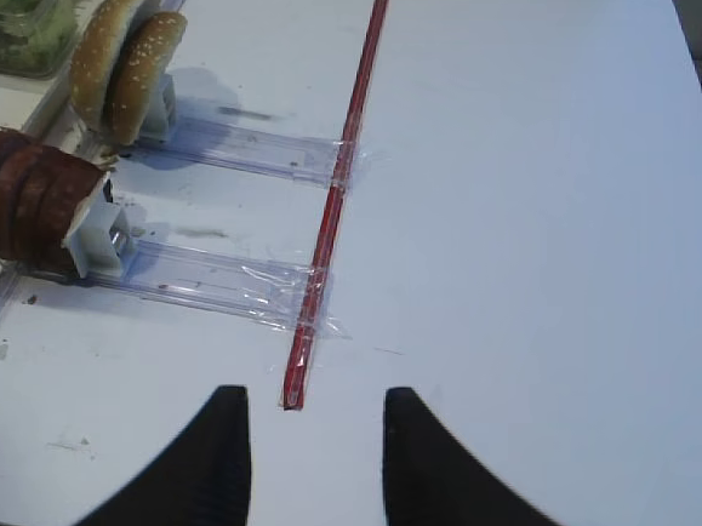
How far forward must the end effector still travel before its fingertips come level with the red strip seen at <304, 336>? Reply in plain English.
About 18.7 cm.
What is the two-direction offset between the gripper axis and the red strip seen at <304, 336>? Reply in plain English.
The gripper should go 0.5 cm left and 7.8 cm down.
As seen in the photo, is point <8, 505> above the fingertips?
No.
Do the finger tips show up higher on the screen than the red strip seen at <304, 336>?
No.
